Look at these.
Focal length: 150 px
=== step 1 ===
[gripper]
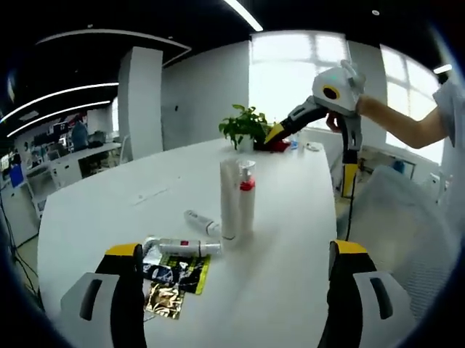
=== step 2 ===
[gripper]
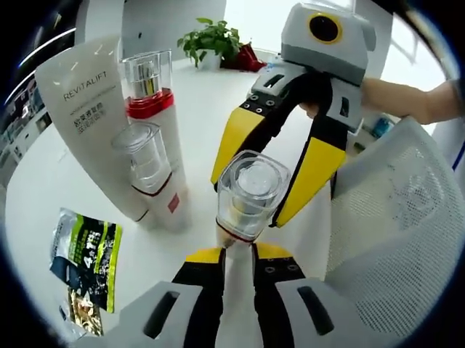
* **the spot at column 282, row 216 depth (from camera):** 6.6 centimeters.
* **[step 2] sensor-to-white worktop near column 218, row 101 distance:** 39.5 centimeters.
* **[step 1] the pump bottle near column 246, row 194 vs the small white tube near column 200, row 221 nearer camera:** The pump bottle.
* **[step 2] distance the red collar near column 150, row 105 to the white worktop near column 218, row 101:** 33.9 centimeters.
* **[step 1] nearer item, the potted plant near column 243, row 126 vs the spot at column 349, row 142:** The spot at column 349, row 142.
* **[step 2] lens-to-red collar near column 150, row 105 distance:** 9.1 centimeters.
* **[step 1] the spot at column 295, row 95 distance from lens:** 210.5 centimeters.
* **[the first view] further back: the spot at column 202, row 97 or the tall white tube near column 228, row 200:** The spot at column 202, row 97.
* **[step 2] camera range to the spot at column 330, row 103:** 8.2 centimeters.
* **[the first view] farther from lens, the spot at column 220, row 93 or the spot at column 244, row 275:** The spot at column 220, row 93.
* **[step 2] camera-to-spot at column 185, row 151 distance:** 24.7 centimeters.
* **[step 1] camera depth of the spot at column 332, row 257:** 8.4 centimeters.
